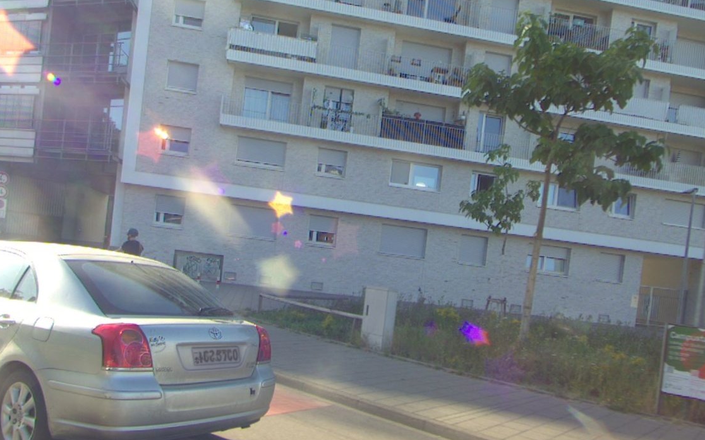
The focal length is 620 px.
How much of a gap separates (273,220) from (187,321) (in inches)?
1000

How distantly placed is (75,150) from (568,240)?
76.4 feet

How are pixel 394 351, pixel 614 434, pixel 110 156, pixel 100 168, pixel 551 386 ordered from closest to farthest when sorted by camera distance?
pixel 614 434 < pixel 551 386 < pixel 394 351 < pixel 110 156 < pixel 100 168

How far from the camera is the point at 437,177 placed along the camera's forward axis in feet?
99.0

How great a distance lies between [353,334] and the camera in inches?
458

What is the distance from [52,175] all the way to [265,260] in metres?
13.2

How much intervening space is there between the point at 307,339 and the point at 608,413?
239 inches

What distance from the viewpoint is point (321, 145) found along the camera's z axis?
95.9 feet

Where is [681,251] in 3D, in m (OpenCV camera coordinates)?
(16.62, 1.56, 31.58)

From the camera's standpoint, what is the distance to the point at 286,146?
29.0 metres

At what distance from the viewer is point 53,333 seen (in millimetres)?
4014

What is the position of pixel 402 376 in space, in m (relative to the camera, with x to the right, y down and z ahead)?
(0.73, 2.23, 9.04)

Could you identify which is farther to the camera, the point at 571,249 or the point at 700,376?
the point at 571,249

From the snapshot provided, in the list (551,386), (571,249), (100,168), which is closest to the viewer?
(551,386)

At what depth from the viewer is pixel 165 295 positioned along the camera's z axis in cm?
448

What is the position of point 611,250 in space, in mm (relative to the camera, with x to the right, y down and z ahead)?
(13107, 1552, 31625)

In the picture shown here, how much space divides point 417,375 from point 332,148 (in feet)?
68.4

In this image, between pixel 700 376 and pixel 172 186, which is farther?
pixel 172 186

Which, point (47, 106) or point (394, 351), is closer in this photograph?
point (394, 351)

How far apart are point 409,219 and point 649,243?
12353 mm

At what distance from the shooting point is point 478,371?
10.0 metres

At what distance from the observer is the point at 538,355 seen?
1035 cm

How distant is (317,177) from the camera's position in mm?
29120
